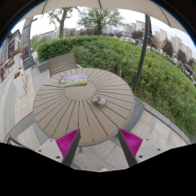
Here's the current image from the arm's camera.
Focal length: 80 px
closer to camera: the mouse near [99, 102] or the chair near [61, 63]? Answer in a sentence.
The mouse is the nearer one.
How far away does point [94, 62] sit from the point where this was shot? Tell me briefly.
Roughly 2.50 metres.
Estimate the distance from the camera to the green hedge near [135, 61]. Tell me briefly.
1.59 metres or so.
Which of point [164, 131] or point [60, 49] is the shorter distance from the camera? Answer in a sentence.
Point [164, 131] is closer to the camera.
